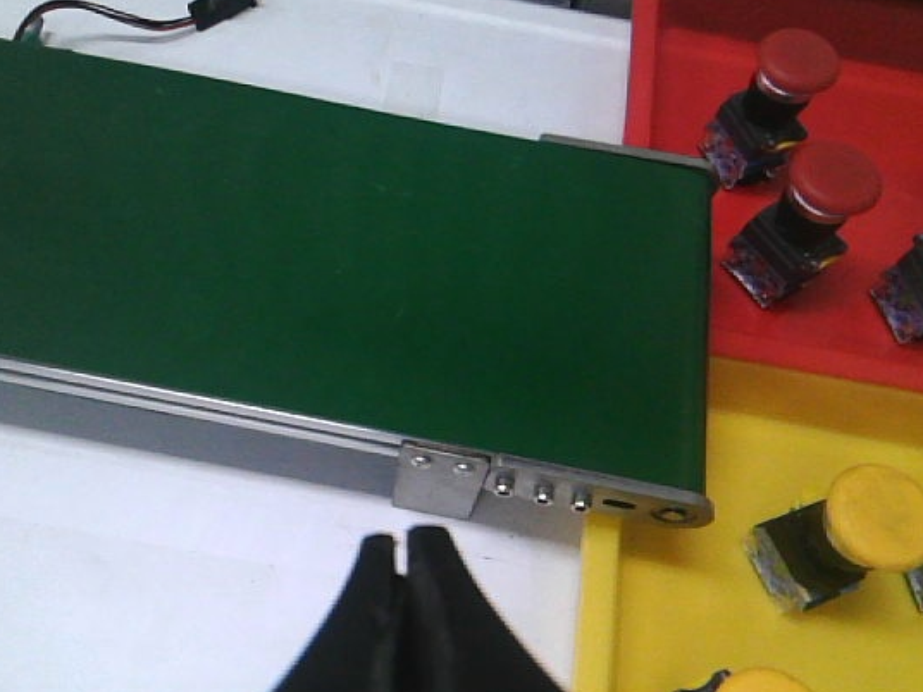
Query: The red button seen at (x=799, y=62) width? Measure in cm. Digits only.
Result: 3.7
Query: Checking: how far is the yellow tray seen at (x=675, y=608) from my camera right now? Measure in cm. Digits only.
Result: 34.6
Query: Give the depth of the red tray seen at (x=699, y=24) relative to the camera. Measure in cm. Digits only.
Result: 49.4
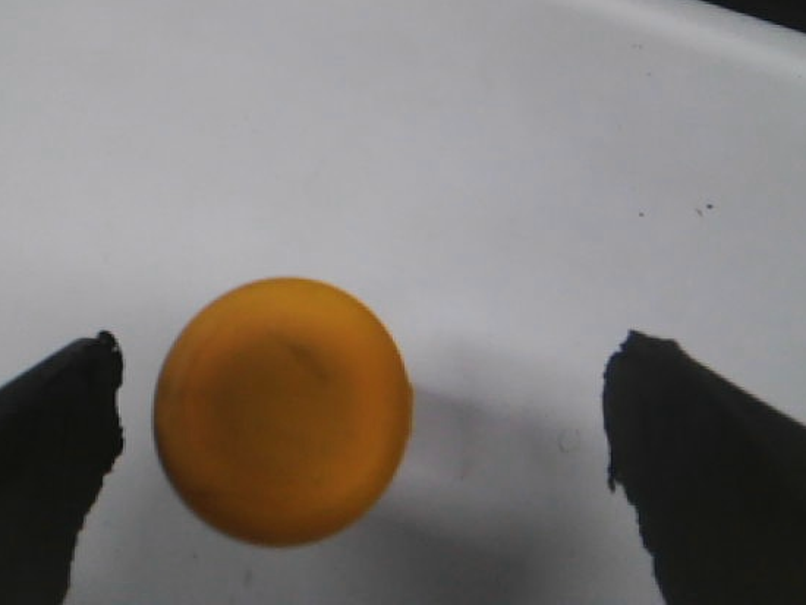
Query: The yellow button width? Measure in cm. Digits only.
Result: 3.8
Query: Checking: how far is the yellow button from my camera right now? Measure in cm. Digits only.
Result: 10.7
